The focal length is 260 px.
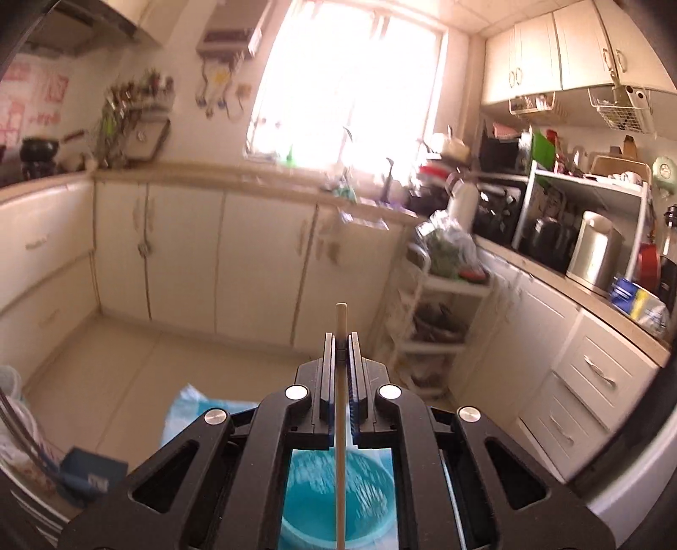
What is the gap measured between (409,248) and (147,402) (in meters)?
1.195

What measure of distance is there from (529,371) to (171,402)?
130.5 cm

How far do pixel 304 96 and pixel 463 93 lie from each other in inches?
41.88

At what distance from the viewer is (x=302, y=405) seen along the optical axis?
73mm

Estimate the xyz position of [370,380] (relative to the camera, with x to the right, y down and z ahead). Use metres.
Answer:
(0.012, 0.037, 0.087)

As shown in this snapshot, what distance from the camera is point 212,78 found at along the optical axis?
1081 mm

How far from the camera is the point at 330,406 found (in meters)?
0.075

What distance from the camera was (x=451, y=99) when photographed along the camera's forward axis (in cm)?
131.6

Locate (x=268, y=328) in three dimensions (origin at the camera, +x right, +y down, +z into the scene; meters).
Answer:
(-0.309, 0.242, 1.136)

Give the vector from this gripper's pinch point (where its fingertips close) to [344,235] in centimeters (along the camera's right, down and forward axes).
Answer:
(2.7, -17.0, 76.0)

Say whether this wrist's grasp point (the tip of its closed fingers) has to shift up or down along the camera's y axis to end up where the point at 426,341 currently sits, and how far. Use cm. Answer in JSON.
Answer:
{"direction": "down", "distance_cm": 23.1}

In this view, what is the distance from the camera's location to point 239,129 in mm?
1259

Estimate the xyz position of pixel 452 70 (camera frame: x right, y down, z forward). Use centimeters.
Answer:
(79.7, -139.9, 123.3)

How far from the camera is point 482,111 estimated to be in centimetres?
128.5

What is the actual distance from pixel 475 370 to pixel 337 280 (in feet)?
2.360

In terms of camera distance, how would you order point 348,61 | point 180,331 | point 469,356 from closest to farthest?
1. point 469,356
2. point 180,331
3. point 348,61

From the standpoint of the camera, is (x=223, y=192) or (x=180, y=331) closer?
(x=223, y=192)

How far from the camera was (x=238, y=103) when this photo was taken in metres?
1.192

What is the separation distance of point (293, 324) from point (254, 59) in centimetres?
153.3

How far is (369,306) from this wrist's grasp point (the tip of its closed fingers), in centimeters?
103.8

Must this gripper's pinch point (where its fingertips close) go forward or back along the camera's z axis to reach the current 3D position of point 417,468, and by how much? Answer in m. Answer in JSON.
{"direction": "back", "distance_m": 0.085}

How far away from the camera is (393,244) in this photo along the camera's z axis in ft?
3.478

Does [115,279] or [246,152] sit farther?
[246,152]

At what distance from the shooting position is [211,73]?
1063 millimetres

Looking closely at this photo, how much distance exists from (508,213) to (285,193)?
104.3 centimetres

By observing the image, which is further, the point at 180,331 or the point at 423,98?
the point at 423,98

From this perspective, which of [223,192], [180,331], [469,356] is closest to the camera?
[223,192]
